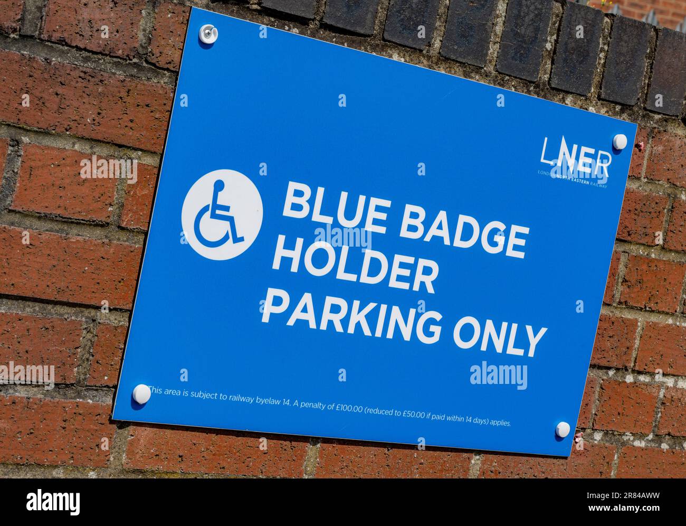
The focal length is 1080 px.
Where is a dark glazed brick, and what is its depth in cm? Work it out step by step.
Pixel: (626, 60)
Endpoints: (619, 102), (631, 20)
Apparent span = sqrt((631 - 619)^2 + (102 - 20)^2) = 83 px
Actual span ≈ 10.6 cm
Depth = focal length * actual span / apparent span = 1080 * 10.6 / 83 = 137.9 cm
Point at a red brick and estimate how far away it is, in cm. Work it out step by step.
Pixel: (213, 452)
Endpoints: (127, 447), (304, 458)
Apparent span = sqrt((304 - 127)^2 + (458 - 447)^2) = 177 px
Actual span ≈ 20.7 cm
Depth = focal length * actual span / apparent span = 1080 * 20.7 / 177 = 126.3 cm
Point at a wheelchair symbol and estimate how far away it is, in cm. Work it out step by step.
Pixel: (218, 217)
Endpoints: (215, 181), (219, 246)
Apparent span = sqrt((219 - 215)^2 + (246 - 181)^2) = 65 px
Actual span ≈ 7.3 cm
Depth = focal length * actual span / apparent span = 1080 * 7.3 / 65 = 121.3 cm
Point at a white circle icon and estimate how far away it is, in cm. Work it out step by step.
Pixel: (221, 215)
Endpoints: (210, 259), (233, 170)
Apparent span = sqrt((233 - 210)^2 + (259 - 170)^2) = 92 px
Actual span ≈ 10.4 cm
Depth = focal length * actual span / apparent span = 1080 * 10.4 / 92 = 122.1 cm
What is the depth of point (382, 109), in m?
1.277
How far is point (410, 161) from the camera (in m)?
1.290
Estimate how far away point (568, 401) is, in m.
1.391
